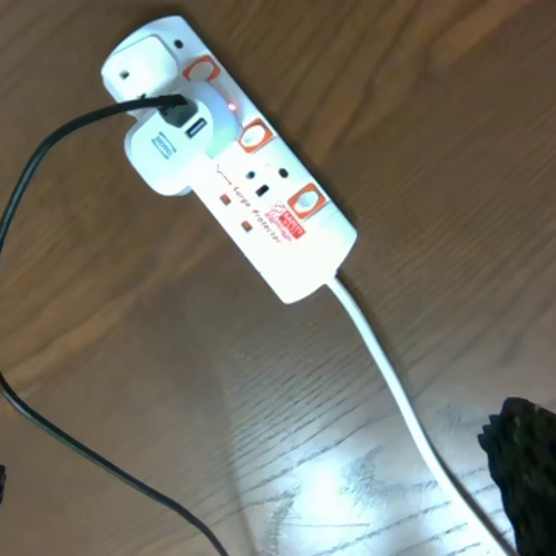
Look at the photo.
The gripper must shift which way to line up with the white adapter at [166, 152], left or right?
left
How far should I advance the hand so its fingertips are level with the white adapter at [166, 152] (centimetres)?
23.3
